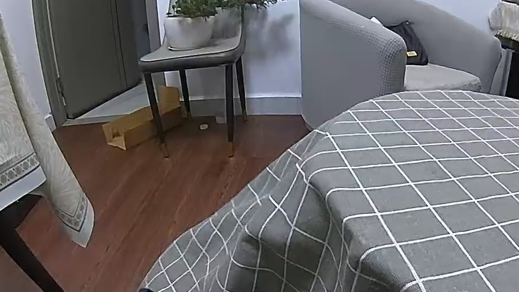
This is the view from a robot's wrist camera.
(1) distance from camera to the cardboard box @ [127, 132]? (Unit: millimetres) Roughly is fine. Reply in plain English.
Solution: Seen from the camera, the cardboard box @ [127, 132] lies at a depth of 1488 millimeters.
